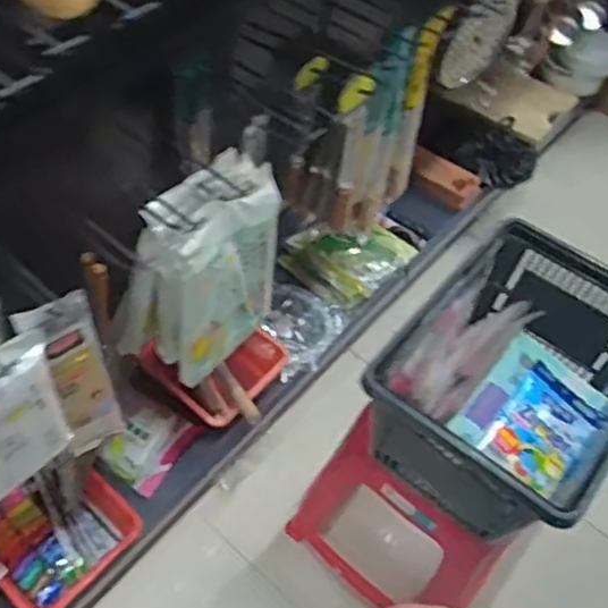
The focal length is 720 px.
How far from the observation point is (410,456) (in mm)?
1195

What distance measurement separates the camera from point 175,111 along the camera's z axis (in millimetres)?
1280

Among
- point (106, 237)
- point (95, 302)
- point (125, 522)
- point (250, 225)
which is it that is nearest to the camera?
point (106, 237)

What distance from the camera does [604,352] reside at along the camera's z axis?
4.199 feet

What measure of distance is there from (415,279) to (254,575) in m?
0.808

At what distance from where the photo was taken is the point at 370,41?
1.261 meters

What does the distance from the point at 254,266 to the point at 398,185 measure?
1.929 ft

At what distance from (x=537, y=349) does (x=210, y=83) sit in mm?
687

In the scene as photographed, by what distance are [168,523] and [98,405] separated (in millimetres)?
494

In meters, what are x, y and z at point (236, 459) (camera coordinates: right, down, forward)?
(-0.155, 0.338, 1.570)

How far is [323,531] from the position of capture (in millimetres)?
1471

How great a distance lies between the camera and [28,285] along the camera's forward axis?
84.1cm

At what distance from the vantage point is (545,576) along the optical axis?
163.1 cm

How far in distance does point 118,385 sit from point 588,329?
915 mm

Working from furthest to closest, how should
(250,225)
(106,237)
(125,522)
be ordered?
(125,522) > (250,225) > (106,237)

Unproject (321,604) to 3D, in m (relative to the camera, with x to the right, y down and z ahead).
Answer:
(0.025, 0.612, 1.517)

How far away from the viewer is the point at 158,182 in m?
1.382

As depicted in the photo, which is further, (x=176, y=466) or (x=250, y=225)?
(x=176, y=466)

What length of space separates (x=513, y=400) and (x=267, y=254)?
16.75 inches

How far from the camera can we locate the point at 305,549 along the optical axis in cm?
150.9

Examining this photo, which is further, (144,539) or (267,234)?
(144,539)

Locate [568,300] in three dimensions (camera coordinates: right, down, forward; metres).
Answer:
(0.417, -0.009, 1.244)

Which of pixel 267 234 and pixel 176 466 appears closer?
pixel 267 234
